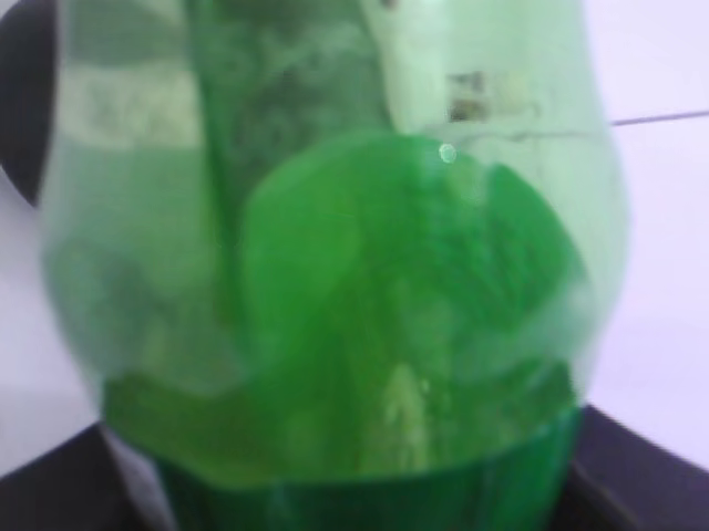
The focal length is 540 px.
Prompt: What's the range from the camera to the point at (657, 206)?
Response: I'd estimate 11.5 inches.

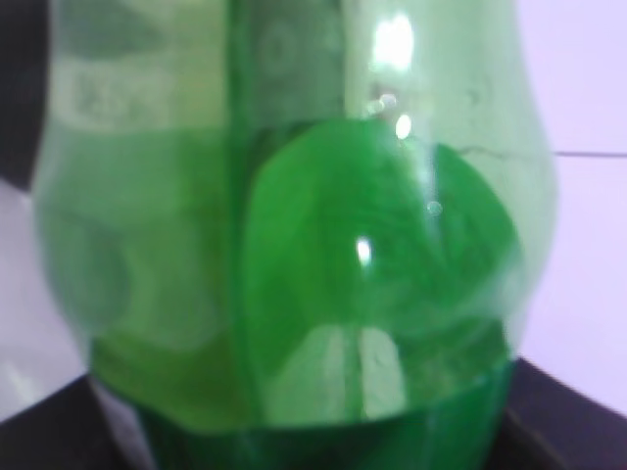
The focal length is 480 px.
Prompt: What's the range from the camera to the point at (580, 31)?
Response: I'd estimate 12.2 inches.

